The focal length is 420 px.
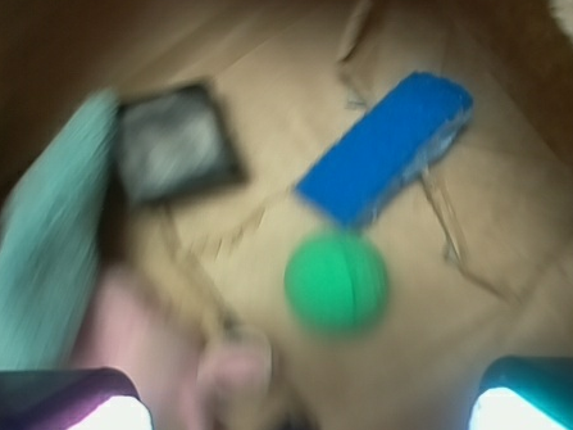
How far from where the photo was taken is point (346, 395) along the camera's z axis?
0.160 meters

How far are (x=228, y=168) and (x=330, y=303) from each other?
6.8cm

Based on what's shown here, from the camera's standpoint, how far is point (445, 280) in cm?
16.4

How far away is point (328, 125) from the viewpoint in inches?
7.11

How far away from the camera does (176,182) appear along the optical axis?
17.4 centimetres

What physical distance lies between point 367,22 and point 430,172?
70 millimetres

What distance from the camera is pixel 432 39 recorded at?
17.9 centimetres

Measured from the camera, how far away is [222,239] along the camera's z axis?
17.8cm

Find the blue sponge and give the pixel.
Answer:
(386, 146)

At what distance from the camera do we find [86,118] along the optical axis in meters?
0.171

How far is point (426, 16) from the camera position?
0.591 ft

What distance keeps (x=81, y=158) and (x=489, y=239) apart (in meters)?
0.164

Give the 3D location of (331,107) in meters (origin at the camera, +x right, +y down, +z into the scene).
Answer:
(0.019, -0.046, 0.182)

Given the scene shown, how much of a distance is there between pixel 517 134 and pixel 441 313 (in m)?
0.080

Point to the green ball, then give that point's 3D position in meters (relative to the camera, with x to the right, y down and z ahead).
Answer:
(337,283), at (0.019, 0.025, 0.157)

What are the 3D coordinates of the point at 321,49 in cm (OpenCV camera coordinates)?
(1.5, -7.1, 18.5)
